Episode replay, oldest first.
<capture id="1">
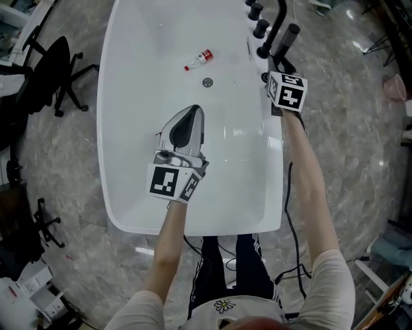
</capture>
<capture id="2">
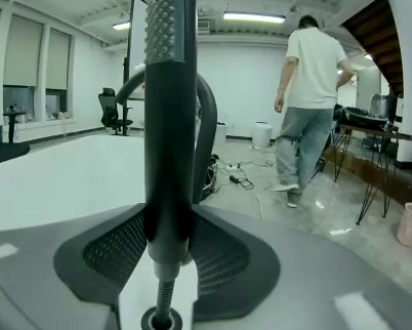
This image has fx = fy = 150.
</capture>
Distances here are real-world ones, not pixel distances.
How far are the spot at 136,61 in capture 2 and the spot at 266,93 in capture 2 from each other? 11.7 ft
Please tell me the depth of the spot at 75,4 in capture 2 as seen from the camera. 4.0 ft
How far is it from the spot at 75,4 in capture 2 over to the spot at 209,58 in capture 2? 10.9 ft
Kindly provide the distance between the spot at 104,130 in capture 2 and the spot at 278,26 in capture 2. 17.1 ft
